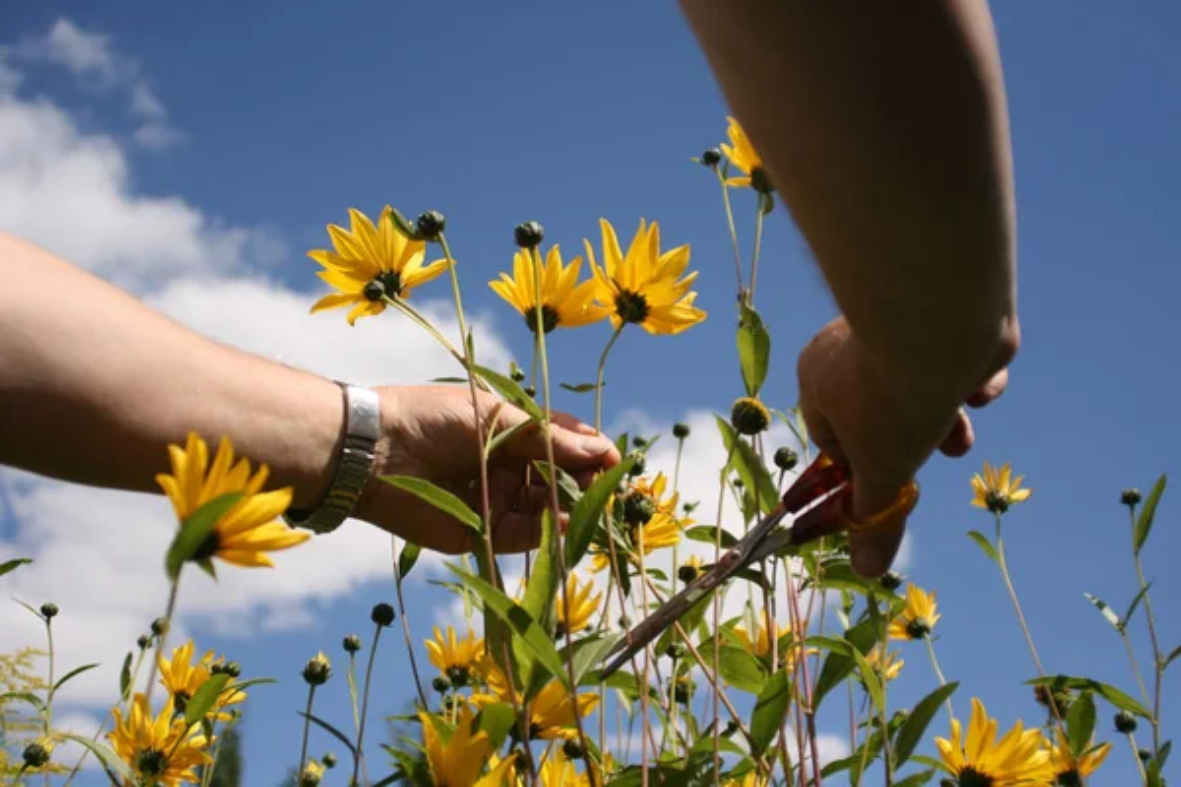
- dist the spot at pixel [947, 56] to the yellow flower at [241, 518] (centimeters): 32.4
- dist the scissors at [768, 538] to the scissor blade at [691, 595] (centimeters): 7.5
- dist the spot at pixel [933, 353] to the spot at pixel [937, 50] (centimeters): 13.4
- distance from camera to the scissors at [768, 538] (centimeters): 88.9
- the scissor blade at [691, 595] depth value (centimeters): 83.2
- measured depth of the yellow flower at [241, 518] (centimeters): 66.9
